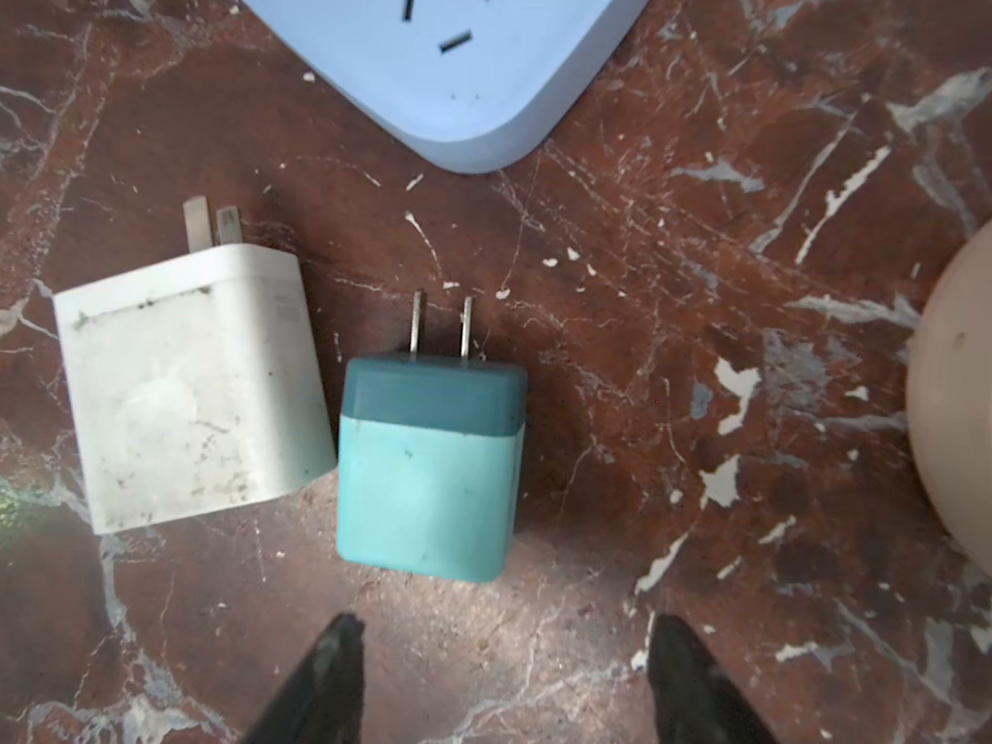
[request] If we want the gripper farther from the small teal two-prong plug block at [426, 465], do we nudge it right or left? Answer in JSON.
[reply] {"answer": "right"}
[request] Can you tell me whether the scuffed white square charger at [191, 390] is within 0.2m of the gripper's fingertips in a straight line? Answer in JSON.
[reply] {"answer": true}
